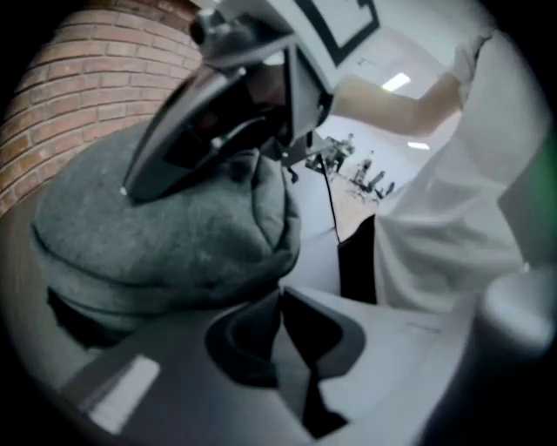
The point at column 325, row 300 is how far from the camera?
7.8 centimetres.
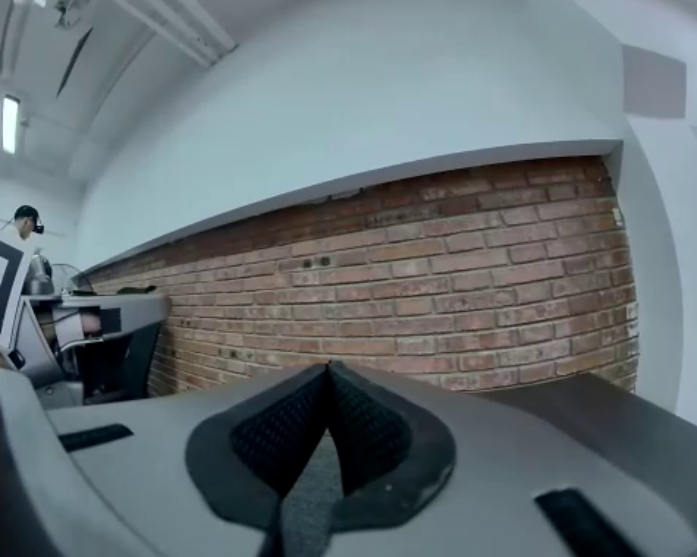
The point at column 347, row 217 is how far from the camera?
76.2 centimetres.
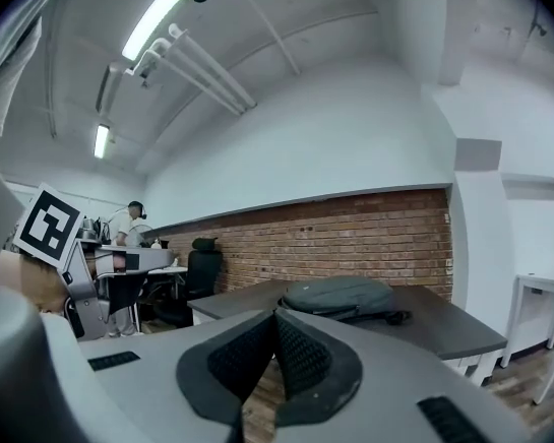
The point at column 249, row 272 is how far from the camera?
146.7 centimetres.
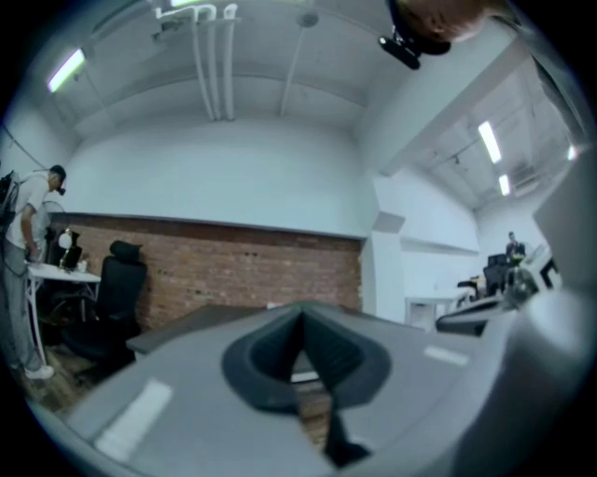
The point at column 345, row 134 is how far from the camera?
177.3 centimetres.
